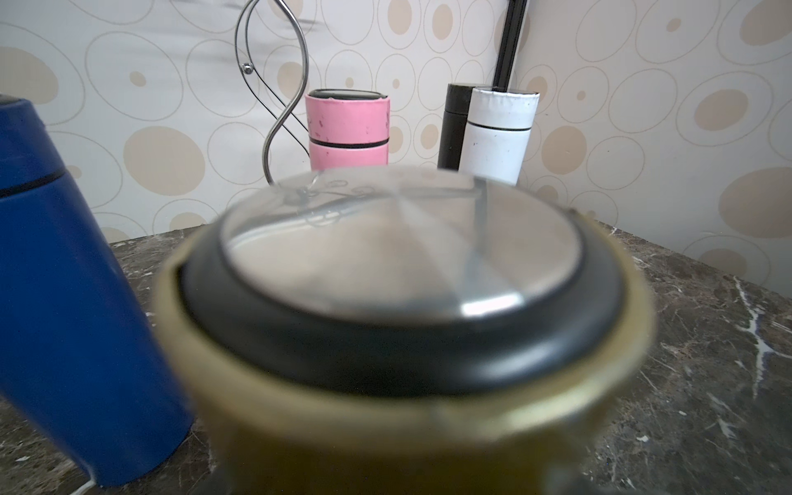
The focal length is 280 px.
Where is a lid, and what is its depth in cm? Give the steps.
Pixel: (499, 110)
Opposite edges: (470, 106), (535, 111)
Size in the image = √((535 - 470)² + (111 - 106)²) = 65 px
True size ≈ 6.0 cm
Distance from the camera = focal length · true size / size in the image = 280 · 6.0 / 65 = 25.8 cm
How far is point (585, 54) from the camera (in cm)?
58.6
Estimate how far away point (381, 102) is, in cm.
19.5
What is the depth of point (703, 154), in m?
0.48
